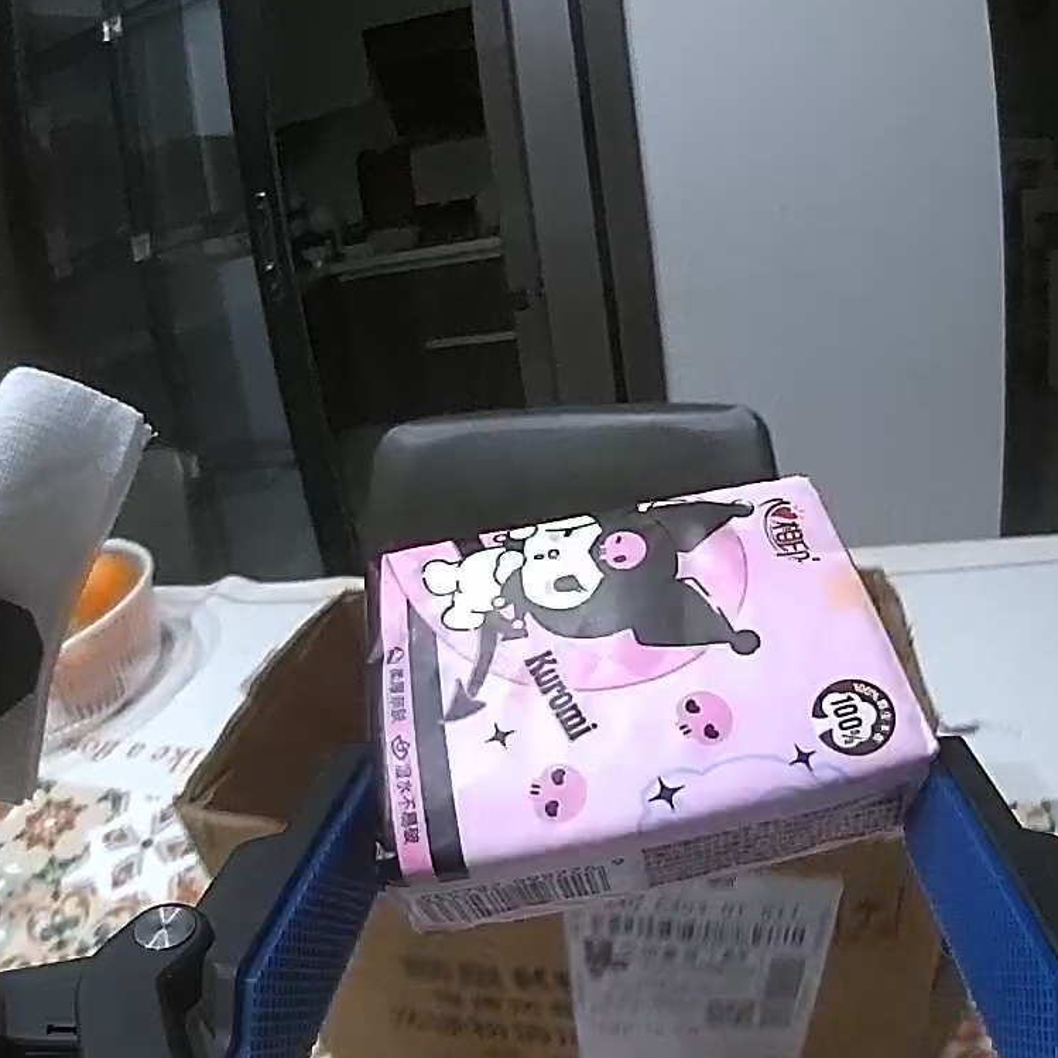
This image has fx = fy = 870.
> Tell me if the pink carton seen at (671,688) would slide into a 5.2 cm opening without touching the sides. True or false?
false
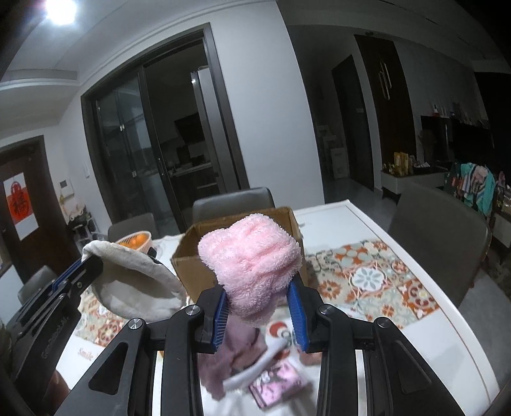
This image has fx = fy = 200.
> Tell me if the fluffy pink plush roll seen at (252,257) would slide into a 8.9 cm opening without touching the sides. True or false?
true
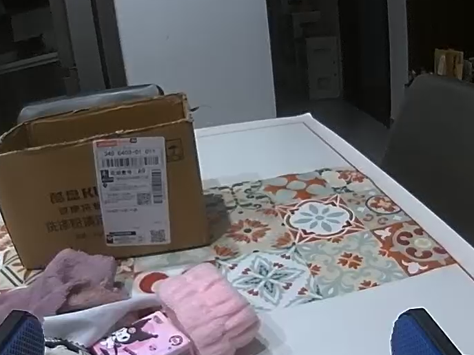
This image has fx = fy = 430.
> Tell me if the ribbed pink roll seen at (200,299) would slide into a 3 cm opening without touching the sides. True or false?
false
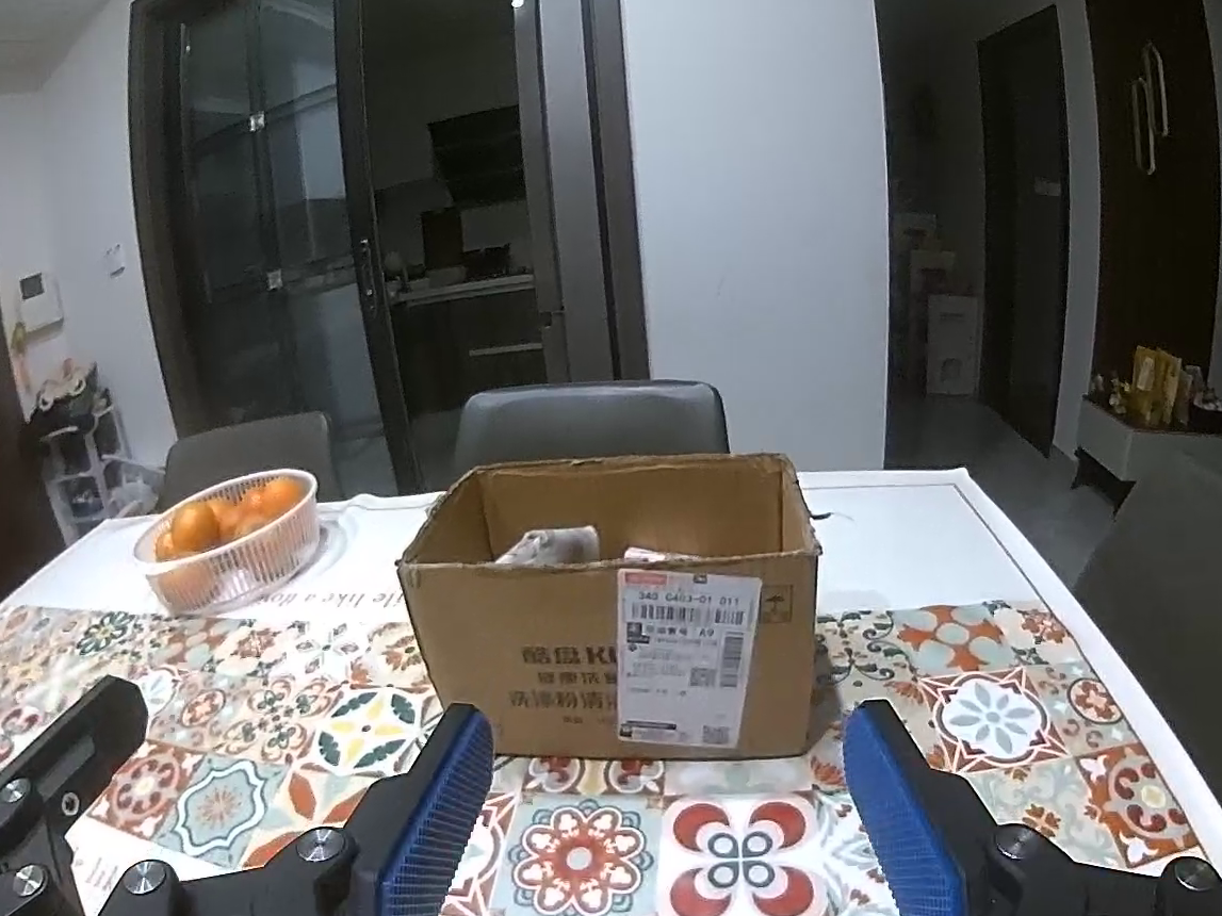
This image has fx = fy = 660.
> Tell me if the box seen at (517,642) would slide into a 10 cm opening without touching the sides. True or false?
false
